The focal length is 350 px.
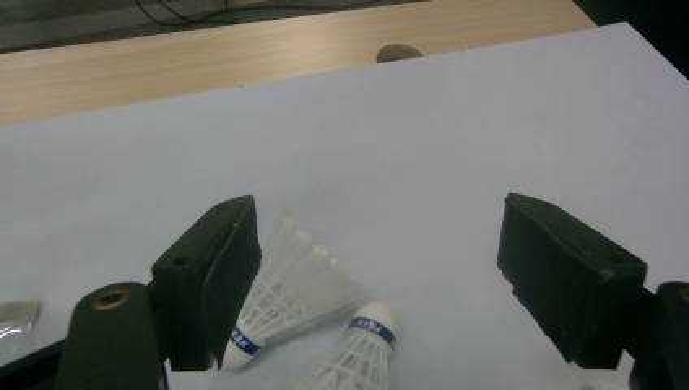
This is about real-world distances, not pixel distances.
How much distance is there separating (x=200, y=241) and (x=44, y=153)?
0.23 m

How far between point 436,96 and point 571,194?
12.7 cm

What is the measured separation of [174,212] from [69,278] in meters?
0.07

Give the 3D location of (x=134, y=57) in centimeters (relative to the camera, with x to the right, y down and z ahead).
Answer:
(-18.7, -12.3, 31.1)

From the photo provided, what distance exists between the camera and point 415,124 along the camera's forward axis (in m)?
0.28

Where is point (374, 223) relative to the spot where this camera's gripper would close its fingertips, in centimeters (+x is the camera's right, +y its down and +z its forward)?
(1.0, 1.1, 11.8)

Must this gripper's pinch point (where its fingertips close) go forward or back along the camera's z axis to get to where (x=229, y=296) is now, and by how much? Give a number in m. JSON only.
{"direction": "back", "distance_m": 0.036}

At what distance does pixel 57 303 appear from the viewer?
18.9 cm

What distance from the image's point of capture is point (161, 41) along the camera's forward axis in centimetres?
32.3

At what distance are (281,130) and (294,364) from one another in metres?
0.16

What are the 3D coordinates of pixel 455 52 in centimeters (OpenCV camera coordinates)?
(10.1, -13.0, 32.1)

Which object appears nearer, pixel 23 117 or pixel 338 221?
pixel 338 221

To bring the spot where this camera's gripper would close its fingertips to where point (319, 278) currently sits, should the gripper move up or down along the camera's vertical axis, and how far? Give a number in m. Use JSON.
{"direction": "down", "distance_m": 0.042}

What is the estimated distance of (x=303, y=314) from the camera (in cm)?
19.4

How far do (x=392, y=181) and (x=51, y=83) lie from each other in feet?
0.96

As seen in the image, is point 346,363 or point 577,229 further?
point 346,363

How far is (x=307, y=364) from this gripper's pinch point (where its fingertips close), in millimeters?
114

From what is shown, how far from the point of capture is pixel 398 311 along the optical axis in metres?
0.20

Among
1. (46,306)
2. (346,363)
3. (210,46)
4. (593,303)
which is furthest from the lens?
(210,46)

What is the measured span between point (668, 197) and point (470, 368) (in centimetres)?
21.2

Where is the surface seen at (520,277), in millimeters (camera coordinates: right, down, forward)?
(44, 21, 88)

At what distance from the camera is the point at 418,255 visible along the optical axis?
223 mm

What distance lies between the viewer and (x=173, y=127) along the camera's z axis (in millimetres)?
252

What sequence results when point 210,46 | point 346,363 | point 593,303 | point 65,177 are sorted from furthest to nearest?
point 210,46
point 65,177
point 346,363
point 593,303

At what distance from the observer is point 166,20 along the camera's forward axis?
130.7 cm

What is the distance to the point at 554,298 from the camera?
0.250 ft
